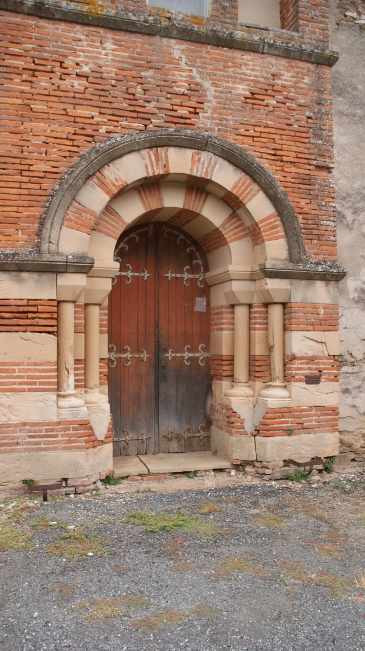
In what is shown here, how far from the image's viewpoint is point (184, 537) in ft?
12.3

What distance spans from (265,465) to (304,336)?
149cm

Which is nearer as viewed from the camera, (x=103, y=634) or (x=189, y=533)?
(x=103, y=634)

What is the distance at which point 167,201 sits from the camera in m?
5.49

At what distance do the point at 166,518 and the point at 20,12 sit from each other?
497 centimetres

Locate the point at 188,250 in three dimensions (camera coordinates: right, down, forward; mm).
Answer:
(79, -947, 6172)

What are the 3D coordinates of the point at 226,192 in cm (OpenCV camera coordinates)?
(49, -149, 546)

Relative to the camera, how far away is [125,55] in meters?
5.11

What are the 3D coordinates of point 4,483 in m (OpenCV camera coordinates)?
(-1.64, 1.46, 4.49)

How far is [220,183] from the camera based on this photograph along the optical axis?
5.34 meters

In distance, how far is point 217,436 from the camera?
590cm

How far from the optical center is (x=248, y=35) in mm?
5480

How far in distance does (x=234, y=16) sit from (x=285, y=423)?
4.65 meters

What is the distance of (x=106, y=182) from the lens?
4.95 meters

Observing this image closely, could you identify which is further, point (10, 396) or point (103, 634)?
point (10, 396)

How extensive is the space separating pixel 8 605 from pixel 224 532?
169 centimetres

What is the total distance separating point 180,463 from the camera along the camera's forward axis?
555 cm

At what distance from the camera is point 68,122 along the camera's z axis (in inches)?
191

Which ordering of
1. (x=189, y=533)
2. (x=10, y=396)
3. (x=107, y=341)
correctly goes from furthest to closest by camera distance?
(x=107, y=341), (x=10, y=396), (x=189, y=533)

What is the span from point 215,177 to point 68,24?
2124 mm

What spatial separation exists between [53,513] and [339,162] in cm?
517

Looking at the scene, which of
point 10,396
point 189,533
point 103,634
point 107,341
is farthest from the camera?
point 107,341

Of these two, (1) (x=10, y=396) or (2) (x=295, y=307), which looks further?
(2) (x=295, y=307)
